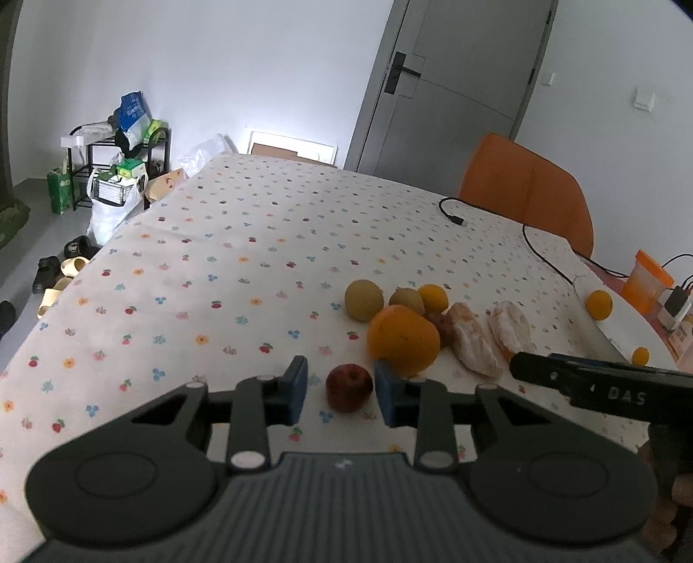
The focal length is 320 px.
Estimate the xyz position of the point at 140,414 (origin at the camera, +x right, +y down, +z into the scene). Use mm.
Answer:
(-56, 34, 71)

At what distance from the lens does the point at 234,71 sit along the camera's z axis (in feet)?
4.186

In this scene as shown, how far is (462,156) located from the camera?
5.186ft

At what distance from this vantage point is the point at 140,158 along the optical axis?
52.91 inches

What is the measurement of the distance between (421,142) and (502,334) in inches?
61.87

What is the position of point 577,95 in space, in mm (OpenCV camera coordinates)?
(1081, -907, 992)

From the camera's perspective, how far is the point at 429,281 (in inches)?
11.18

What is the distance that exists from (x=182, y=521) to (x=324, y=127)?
169.8 cm

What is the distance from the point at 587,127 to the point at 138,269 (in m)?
1.582

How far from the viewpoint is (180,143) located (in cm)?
147.5

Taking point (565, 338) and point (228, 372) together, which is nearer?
point (228, 372)

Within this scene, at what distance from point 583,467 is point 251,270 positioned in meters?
0.225

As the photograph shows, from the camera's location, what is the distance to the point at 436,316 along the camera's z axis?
8.33 inches

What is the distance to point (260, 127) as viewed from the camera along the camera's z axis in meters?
1.473

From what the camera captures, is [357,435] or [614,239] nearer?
[357,435]

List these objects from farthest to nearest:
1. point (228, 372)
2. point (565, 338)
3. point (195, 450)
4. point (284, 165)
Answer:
point (284, 165) > point (565, 338) > point (228, 372) > point (195, 450)

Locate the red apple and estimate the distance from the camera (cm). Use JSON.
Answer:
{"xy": [348, 386], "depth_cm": 14.9}

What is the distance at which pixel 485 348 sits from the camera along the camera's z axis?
19.7 centimetres
